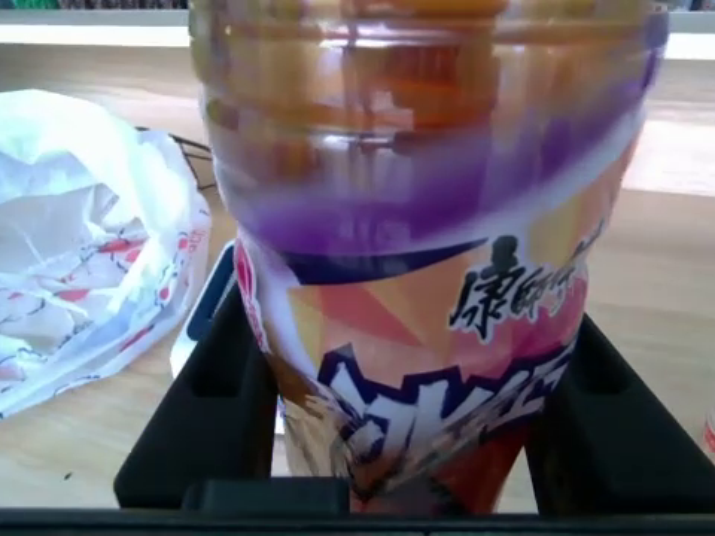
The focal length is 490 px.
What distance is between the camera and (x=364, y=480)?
8.3 centimetres

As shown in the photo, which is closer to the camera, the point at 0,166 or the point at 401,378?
the point at 401,378

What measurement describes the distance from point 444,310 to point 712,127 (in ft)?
1.79

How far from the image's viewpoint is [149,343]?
1.120 ft

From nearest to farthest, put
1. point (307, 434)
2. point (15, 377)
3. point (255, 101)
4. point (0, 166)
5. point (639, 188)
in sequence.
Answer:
1. point (255, 101)
2. point (307, 434)
3. point (15, 377)
4. point (0, 166)
5. point (639, 188)

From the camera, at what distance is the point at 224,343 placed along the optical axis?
0.09 meters

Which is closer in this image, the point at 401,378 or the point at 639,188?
the point at 401,378

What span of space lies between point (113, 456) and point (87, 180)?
32.5cm

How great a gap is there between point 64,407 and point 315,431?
0.968 feet

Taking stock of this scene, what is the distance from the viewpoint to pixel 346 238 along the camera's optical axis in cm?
6.1

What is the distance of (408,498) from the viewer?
84 millimetres

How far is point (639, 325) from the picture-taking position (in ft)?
1.18

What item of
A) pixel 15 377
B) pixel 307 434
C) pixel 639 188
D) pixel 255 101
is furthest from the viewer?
pixel 639 188

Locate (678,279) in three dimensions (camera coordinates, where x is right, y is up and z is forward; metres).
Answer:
(0.267, -0.009, 0.402)

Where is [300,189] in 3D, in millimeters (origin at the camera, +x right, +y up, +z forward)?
(-7, 10, 60)

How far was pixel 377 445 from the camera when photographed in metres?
0.08

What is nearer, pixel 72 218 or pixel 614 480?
pixel 614 480

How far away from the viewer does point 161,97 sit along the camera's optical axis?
619 mm

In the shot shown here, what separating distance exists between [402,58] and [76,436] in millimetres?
322

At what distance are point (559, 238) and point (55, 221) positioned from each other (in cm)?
53.6

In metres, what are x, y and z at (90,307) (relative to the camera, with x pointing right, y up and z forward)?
(-0.214, -0.032, 0.385)

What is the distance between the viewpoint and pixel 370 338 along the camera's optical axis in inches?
2.64

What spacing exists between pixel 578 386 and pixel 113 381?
32.1 centimetres
